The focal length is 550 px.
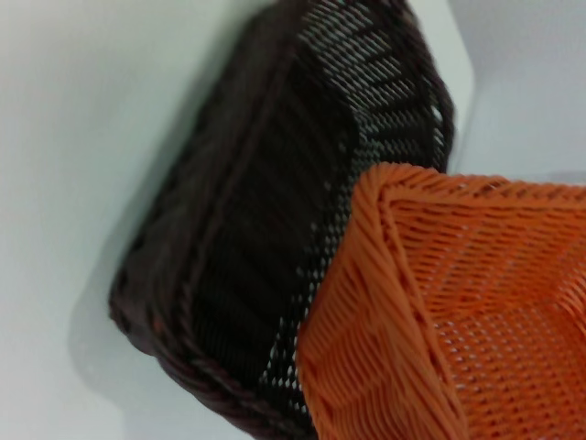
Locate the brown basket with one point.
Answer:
[275, 239]

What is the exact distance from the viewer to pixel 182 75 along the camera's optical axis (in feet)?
1.172

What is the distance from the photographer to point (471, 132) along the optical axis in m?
0.977

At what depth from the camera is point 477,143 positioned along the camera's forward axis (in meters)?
0.980

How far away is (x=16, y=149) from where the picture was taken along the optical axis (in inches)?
10.76

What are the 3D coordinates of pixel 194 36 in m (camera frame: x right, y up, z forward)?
(-0.069, 0.121, 0.366)

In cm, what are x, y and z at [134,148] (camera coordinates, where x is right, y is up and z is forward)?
(-9.7, 4.3, 32.8)

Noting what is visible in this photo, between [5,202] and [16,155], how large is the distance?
0.023m

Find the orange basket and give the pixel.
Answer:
(450, 313)

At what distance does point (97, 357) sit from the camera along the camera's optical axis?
0.315 meters

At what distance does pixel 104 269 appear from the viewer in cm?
31.6

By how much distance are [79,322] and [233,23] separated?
0.227 metres

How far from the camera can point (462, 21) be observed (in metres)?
0.897

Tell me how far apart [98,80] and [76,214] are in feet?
0.247

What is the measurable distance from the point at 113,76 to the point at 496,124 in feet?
2.544

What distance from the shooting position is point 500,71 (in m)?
0.909
